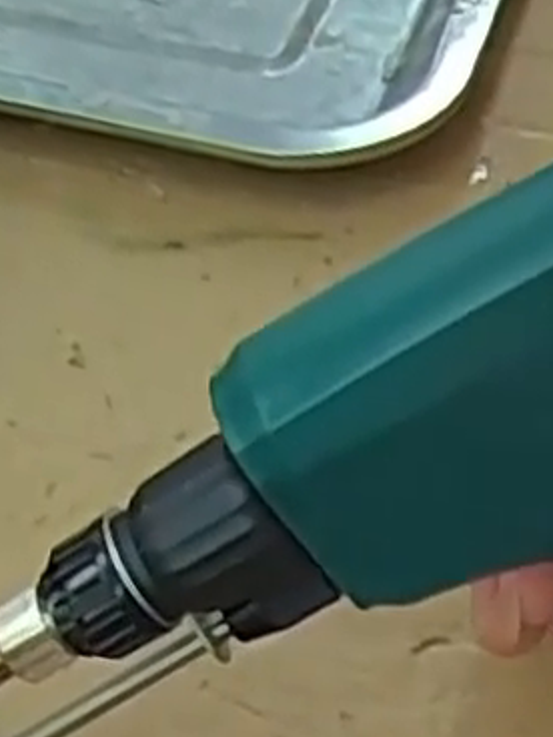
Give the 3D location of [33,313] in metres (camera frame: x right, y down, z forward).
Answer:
(-0.055, -0.013, 0.325)

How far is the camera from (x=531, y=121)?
14.46 inches

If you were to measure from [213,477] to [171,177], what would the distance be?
0.555 ft

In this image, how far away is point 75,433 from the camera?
0.304 meters

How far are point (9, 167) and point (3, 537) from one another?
0.367ft

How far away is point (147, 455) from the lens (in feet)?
0.985

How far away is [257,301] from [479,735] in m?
0.116

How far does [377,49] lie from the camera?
384 mm

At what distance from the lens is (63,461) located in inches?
11.81

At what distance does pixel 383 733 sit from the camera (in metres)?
0.259

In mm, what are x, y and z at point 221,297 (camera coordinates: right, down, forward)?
(-13, -17, 330)

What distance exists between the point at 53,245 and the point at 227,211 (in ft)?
0.140

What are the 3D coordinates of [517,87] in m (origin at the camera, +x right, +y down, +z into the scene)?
(0.065, -0.075, 0.376)

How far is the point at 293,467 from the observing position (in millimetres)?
188

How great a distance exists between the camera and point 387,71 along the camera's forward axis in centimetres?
37.8

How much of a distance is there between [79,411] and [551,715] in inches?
4.63

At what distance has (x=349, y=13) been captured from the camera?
1.298 feet
